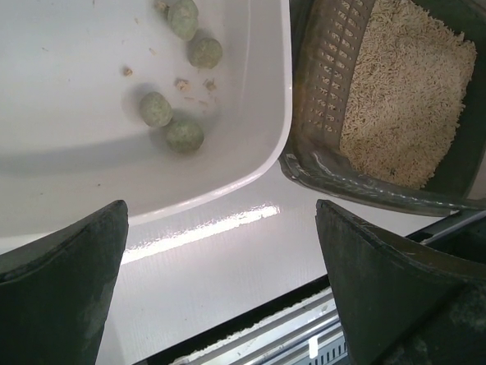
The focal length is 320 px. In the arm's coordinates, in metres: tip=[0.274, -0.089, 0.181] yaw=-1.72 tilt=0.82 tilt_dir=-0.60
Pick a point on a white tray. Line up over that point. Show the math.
White tray: at (57, 145)
Where the gripper would land: (146, 163)
Offset right in the image ≈ -0.073 m
Offset up in the image ≈ 0.021 m
Image right, in the arm's axes = (cos(yaw), sin(yaw)) = (cos(-1.72), sin(-1.72)) = (-0.149, -0.989)
Image up, in the arm's axes = (-sin(yaw), cos(yaw)) = (0.989, -0.149)
Move = offset right * image right + offset up * image up = -0.073 * (-0.149, -0.989) + 0.021 * (0.989, -0.149) = (0.032, 0.069) m
New position = tip + move = (0.274, -0.089) + (0.032, 0.069) = (0.306, -0.020) m
Length of the move = sqrt(0.032^2 + 0.069^2) = 0.076 m
Lined up before moving (within 0.02 m)? 0.076 >= 0.02, so no
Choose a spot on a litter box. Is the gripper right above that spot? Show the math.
Litter box: at (311, 159)
Where the gripper would land: (146, 163)
Offset right in the image ≈ 0.133 m
Offset up in the image ≈ 0.004 m
Image right, in the arm's axes = (cos(yaw), sin(yaw)) = (cos(-1.72), sin(-1.72)) = (-0.149, -0.989)
Image up, in the arm's axes = (-sin(yaw), cos(yaw)) = (0.989, -0.149)
Move = offset right * image right + offset up * image up = 0.133 * (-0.149, -0.989) + 0.004 * (0.989, -0.149) = (-0.016, -0.132) m
New position = tip + move = (0.274, -0.089) + (-0.016, -0.132) = (0.258, -0.221) m
Length of the move = sqrt((-0.016)^2 + (-0.132)^2) = 0.133 m
Lined up (within 0.02 m)? 0.133 >= 0.02, so no
